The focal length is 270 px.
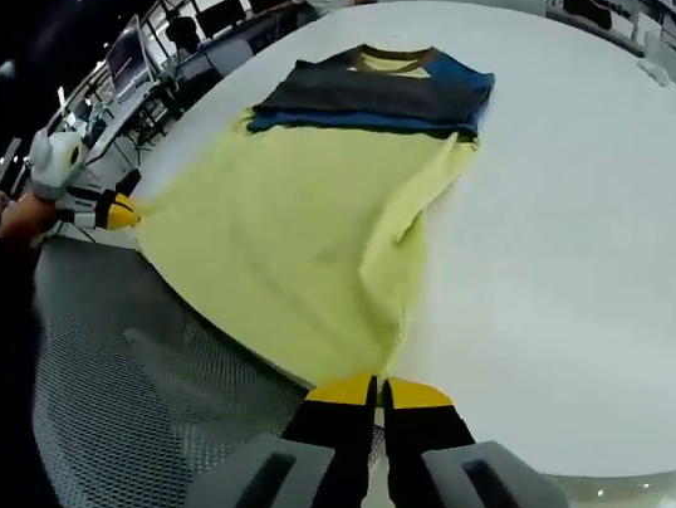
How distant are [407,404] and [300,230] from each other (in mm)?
157

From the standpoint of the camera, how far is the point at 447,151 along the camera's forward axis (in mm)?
204

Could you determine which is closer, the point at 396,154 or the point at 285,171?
the point at 396,154

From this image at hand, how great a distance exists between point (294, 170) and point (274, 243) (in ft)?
0.285

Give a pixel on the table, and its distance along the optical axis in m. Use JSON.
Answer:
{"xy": [583, 255], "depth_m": 0.133}

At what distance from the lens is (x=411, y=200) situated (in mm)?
190

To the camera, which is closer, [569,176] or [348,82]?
[569,176]

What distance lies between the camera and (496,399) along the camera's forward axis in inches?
4.69

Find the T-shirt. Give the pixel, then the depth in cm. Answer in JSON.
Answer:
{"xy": [294, 218], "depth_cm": 22.0}

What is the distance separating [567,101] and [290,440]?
42.9cm

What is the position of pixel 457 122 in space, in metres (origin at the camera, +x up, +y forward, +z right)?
(0.131, 0.218, 0.114)

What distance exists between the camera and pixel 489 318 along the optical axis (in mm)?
143

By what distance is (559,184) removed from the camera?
0.539ft

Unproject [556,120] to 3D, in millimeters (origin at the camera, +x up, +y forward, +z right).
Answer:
(157, 196, 242)

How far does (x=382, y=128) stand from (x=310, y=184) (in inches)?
3.79

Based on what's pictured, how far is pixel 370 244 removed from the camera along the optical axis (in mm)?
173

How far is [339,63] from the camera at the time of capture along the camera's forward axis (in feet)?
1.139

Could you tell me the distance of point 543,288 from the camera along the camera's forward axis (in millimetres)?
137

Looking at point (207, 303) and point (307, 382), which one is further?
point (207, 303)
